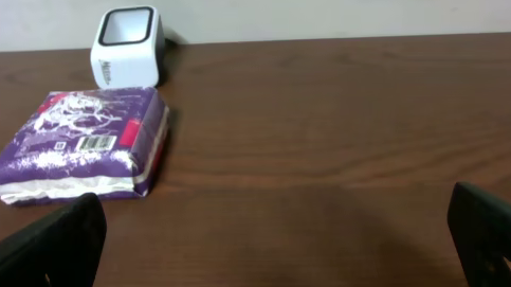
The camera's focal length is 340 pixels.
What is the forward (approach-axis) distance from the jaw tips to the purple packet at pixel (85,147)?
7.0 in

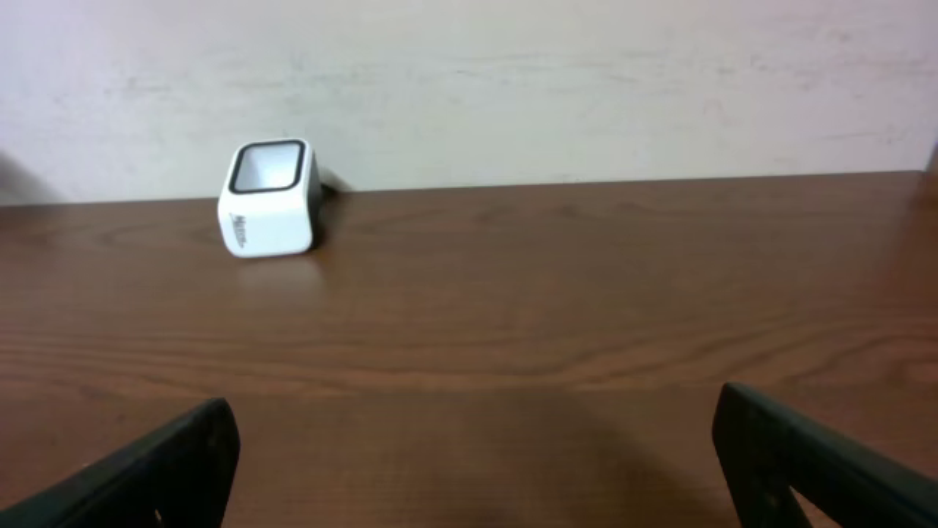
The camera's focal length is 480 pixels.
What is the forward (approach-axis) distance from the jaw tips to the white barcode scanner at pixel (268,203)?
14.6 in

